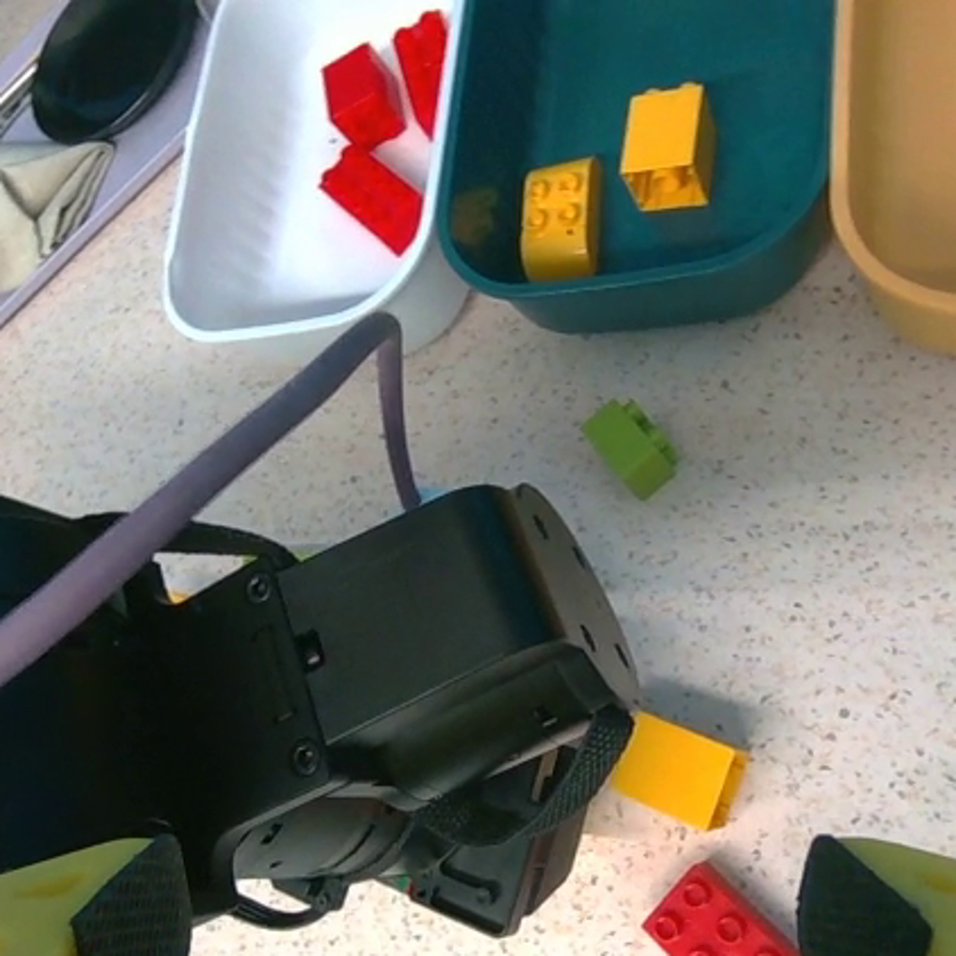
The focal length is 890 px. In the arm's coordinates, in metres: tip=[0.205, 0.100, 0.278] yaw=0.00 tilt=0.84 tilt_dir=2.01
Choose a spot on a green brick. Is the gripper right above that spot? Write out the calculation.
Green brick: pixel (628, 447)
Going straight down, the gripper lands at: (806, 826)
Error right in the image ~ -0.049 m
Error up in the image ~ 0.147 m
Image right, in the arm's axes = (cos(yaw), sin(yaw)) = (cos(0.00), sin(0.00)) = (1.000, 0.000)
Image up, in the arm's axes = (-sin(yaw), cos(yaw)) = (0.000, 1.000)
Move = error right * image right + error up * image up = -0.049 * (1.000, 0.000) + 0.147 * (0.000, 1.000) = (-0.049, 0.147) m
Goal = tip + move = (0.205, 0.100) + (-0.049, 0.147) = (0.156, 0.247) m
Length of the move = sqrt((-0.049)**2 + 0.147**2) = 0.155 m
Lined up (within 0.02 m)? 0.155 >= 0.02, so no
